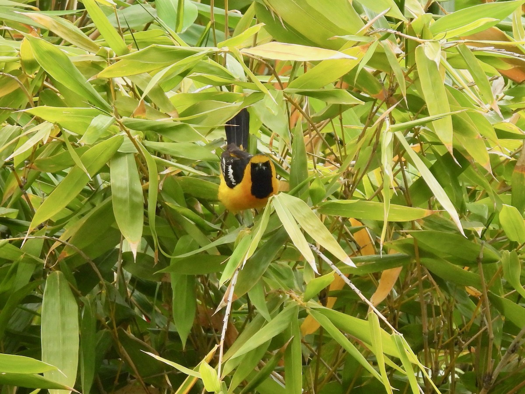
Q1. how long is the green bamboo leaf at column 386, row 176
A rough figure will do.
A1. Around 9 centimeters.

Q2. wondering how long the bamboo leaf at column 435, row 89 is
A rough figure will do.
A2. Around 9 centimeters.

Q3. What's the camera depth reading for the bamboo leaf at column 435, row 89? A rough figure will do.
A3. Around 64 centimeters.

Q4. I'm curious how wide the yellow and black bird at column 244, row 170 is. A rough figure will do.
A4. Around 6 centimeters.

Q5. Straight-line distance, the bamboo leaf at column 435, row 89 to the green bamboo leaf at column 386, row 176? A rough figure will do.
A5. Around 9 centimeters.

